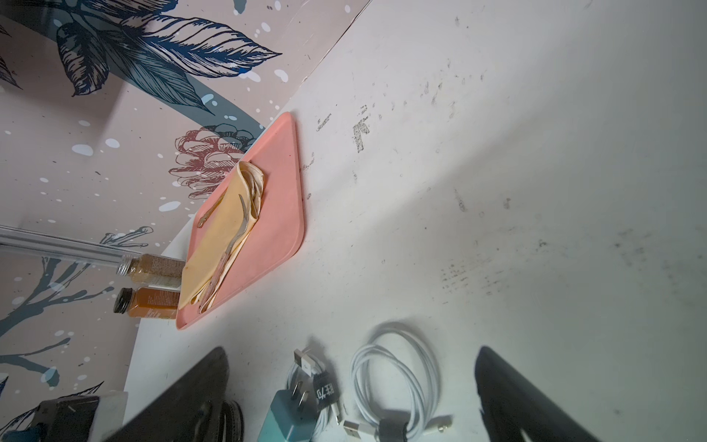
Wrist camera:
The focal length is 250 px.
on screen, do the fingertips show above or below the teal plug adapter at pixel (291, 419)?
above
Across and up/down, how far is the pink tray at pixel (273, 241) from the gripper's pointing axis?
left 4.6 inches and down 4.0 inches
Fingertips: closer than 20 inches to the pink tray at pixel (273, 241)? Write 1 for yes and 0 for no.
1
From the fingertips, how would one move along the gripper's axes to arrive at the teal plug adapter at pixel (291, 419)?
left 2.0 inches, down 5.8 inches and forward 2.1 inches
